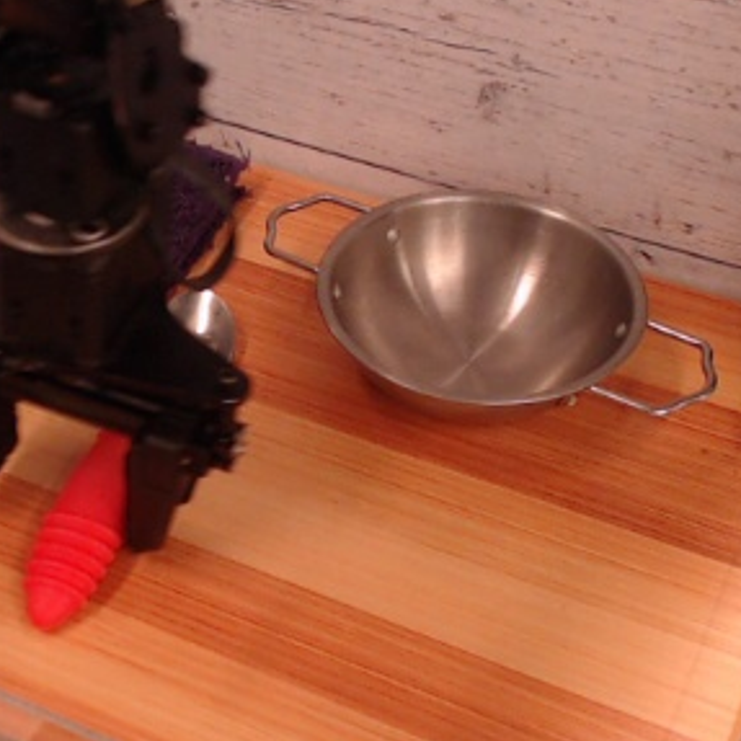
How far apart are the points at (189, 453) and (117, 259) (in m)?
0.059
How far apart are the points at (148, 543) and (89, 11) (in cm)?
17.3
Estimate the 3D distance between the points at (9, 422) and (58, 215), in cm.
11.2
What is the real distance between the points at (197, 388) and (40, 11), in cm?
12.8
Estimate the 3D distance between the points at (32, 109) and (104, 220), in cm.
3.5
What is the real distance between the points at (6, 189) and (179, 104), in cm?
4.6
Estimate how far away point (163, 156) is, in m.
0.371
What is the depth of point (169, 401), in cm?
41.2
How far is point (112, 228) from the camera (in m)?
0.373
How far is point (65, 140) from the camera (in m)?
0.352
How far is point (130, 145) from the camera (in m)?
0.351
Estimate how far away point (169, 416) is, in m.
0.412
